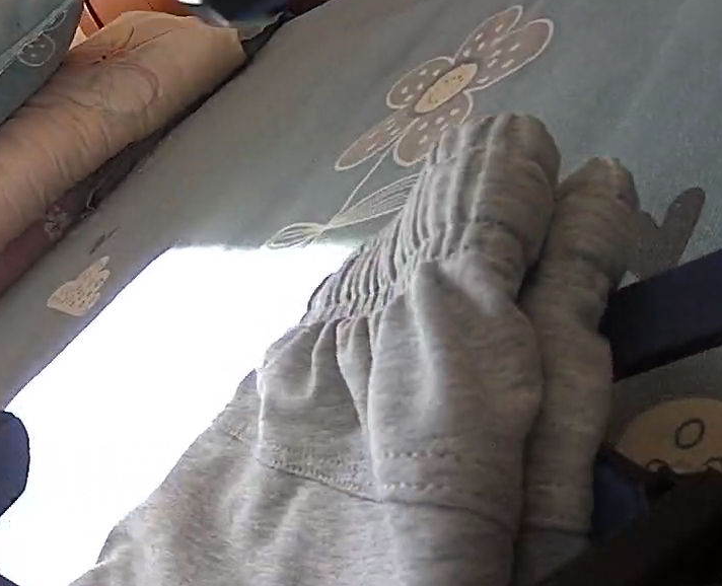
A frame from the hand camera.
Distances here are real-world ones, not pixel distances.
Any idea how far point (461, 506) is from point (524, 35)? 376 mm.
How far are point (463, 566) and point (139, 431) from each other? 283 mm.
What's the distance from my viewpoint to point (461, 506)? 118 mm.
